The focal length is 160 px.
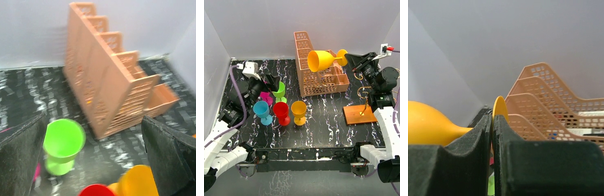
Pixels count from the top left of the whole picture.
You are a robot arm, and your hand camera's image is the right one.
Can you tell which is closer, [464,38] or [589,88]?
[589,88]

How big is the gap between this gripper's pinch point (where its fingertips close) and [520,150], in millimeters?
113

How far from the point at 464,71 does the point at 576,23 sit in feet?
2.150

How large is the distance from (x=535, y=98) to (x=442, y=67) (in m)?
0.672

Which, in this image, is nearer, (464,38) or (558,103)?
(558,103)

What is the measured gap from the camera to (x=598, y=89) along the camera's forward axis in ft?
1.909

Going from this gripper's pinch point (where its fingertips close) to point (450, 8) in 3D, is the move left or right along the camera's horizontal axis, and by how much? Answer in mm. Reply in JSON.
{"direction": "left", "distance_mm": 226}

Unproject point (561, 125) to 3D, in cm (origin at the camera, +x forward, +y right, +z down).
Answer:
(47.4, 16.3, 8.1)

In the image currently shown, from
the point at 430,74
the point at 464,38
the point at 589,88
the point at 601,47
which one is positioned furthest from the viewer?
the point at 430,74

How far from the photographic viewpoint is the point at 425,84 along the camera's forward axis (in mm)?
845

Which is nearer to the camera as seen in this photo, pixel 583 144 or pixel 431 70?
pixel 583 144

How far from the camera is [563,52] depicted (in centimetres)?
56.1

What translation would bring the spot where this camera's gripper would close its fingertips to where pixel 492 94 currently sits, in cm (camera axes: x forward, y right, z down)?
(81.1, -6.5, -3.9)

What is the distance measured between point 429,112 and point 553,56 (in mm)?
513

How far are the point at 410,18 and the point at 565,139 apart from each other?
90.2 centimetres

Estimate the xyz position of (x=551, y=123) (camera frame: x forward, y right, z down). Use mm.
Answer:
(493, 139, 78)

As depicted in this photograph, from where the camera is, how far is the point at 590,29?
0.470 metres

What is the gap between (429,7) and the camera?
29.23 inches

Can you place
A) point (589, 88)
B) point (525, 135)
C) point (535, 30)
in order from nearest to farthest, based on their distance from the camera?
point (525, 135)
point (535, 30)
point (589, 88)

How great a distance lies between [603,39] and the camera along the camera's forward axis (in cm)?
47.0

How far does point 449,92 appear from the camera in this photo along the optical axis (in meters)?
0.945

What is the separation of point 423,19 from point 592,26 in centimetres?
78.9

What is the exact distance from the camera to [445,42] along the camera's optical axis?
0.858m

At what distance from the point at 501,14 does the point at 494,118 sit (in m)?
0.552

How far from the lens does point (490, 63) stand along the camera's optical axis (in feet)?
2.574

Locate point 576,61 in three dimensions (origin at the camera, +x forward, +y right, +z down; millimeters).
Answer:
(558, 241, -126)

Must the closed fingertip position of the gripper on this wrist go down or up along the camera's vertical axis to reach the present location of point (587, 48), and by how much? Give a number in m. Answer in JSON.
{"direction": "up", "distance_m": 0.173}
